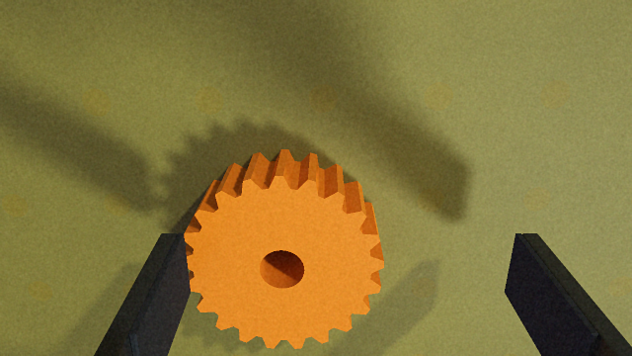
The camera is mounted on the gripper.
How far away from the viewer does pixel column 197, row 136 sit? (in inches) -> The depth is 5.5 inches.
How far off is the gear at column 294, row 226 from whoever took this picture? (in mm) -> Somewhere near 129 millimeters.
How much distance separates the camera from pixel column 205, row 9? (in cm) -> About 12.6 centimeters from the camera.
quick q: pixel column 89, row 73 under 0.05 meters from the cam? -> nope
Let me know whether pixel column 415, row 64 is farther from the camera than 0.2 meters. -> nope
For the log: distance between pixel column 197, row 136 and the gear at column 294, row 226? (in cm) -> ~3.9 centimeters
